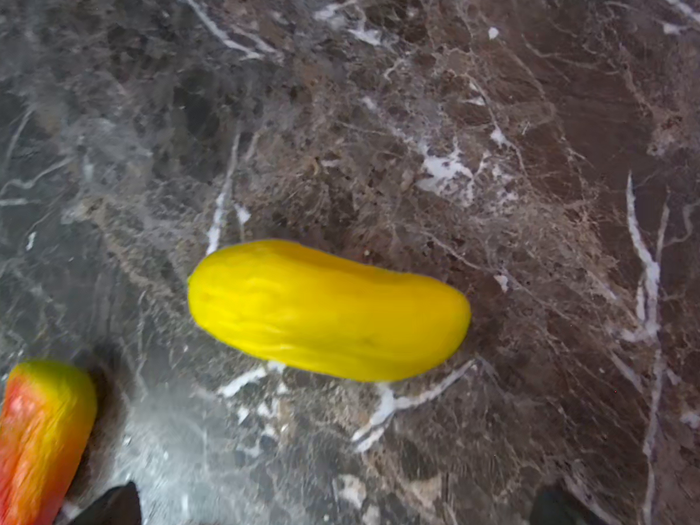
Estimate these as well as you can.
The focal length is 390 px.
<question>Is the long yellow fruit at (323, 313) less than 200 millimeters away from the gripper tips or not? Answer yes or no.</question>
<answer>Yes</answer>
